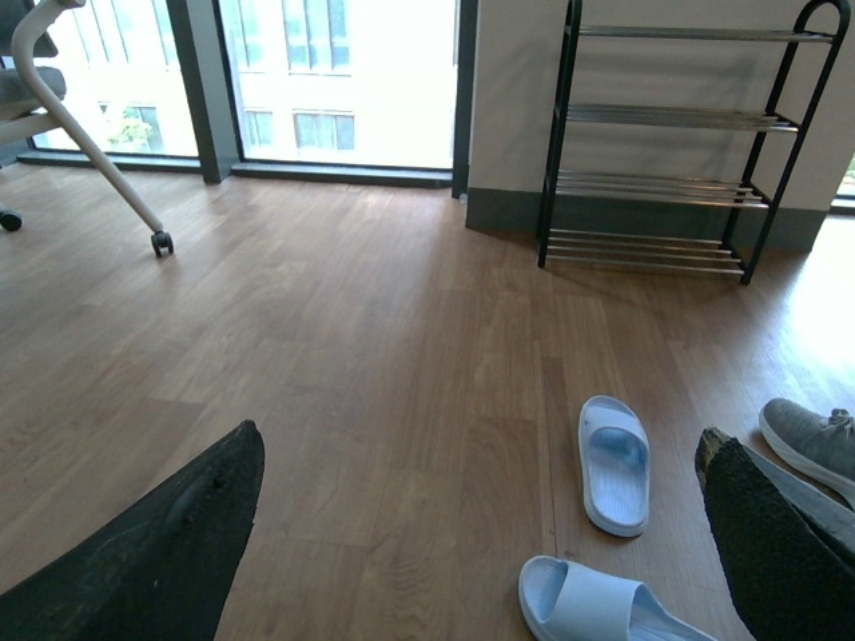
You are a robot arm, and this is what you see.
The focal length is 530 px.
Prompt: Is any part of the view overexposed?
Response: Yes, the daylight outside the windows is very bright and washed out.

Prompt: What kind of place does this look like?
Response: It looks like an indoor room with brown wood-look flooring and tall windows.

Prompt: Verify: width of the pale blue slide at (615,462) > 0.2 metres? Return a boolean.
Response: false

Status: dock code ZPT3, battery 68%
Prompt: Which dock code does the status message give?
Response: The dock code is ZPT3.

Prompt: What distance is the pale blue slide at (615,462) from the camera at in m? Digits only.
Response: 0.695

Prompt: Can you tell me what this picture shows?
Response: A pair of pale slip-on sandals and a grey shoe lie on a wood-look floor in front of an empty metal rack, with large windows behind and two dark gripper fingers in the foreground.

